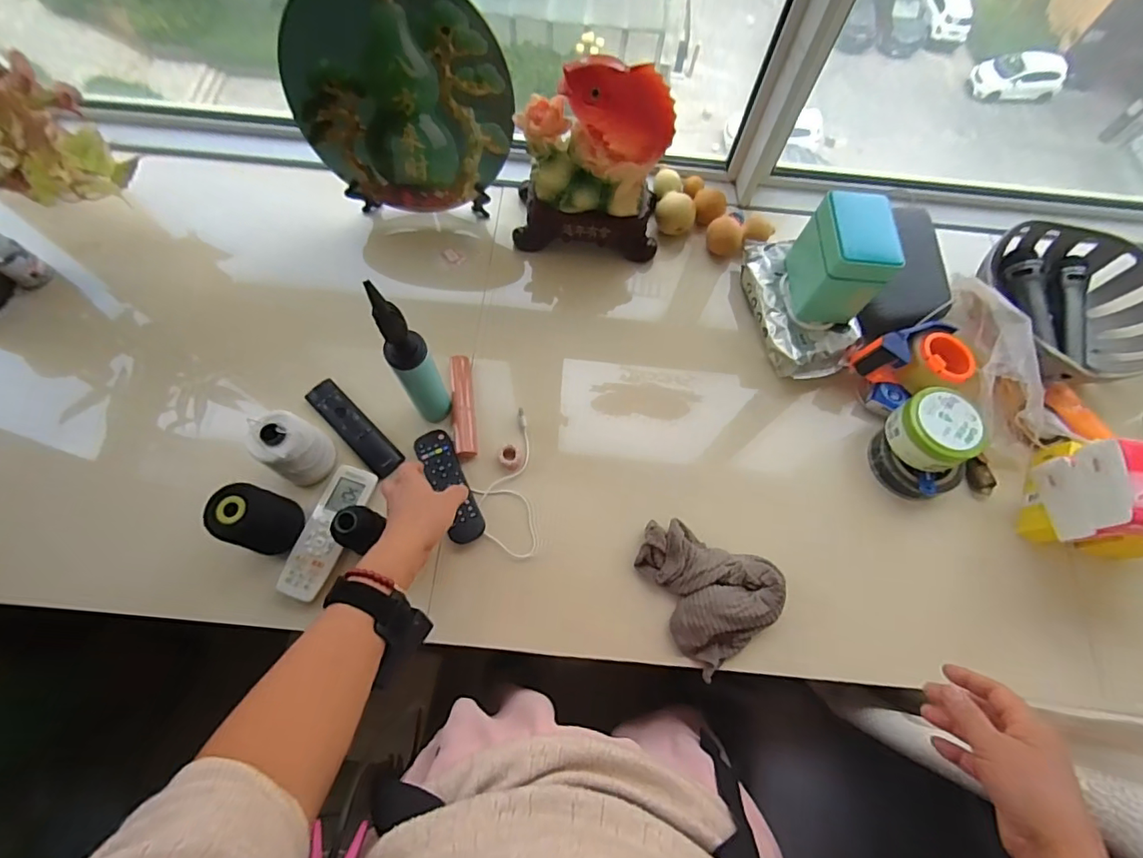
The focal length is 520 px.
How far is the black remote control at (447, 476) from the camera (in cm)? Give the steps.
Opposite edges: (427, 432), (472, 542)
Actual span across the view ≈ 14.8 cm
Span in the image = √((472 − 427)² + (542 − 432)²) = 119 px
Depth = focal length × actual span ÷ span in the image = 520 × 14.8 ÷ 119 = 64.7 cm
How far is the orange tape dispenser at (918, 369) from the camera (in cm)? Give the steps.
Opposite edges: (864, 399), (974, 356)
Actual span across the view ≈ 15.6 cm
Span in the image = √((974 − 864)² + (399 − 356)²) = 118 px
Depth = focal length × actual span ÷ span in the image = 520 × 15.6 ÷ 118 = 68.7 cm
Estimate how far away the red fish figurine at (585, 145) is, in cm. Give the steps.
Opposite edges: (598, 54), (598, 245)
Actual span across the view ≈ 25.5 cm
Span in the image = 245 − 54 = 191 px
Depth = focal length × actual span ÷ span in the image = 520 × 25.5 ÷ 191 = 69.4 cm
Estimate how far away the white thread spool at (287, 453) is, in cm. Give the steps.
Opposite edges: (250, 422), (333, 471)
Actual span across the view ≈ 11.4 cm
Span in the image = √((333 − 250)² + (471 − 422)²) = 96 px
Depth = focal length × actual span ÷ span in the image = 520 × 11.4 ÷ 96 = 61.8 cm
